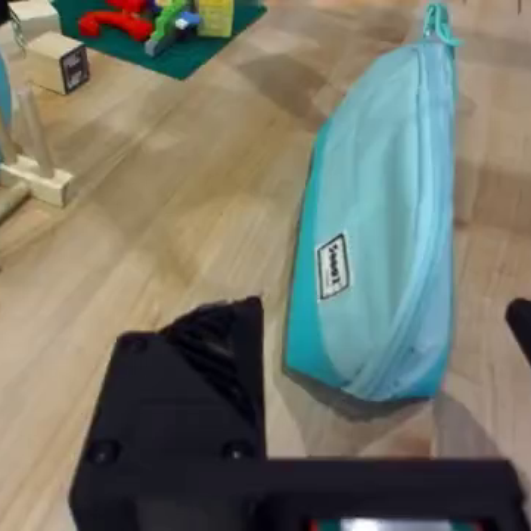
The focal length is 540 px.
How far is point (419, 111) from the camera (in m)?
0.22
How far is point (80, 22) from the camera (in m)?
0.45
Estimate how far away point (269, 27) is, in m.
0.51
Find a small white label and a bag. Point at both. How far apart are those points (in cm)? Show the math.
Small white label: at (334, 278), depth ≈ 23.7 cm
Bag: at (369, 323), depth ≈ 21.6 cm
Difference across the image ≈ 2.2 cm
Depth difference = 23.7 - 21.6 = 2.1 cm
Distance = sqrt(difference across the image^2 + depth difference^2) = sqrt(2.2^2 + 2.1^2) = 3.0 cm
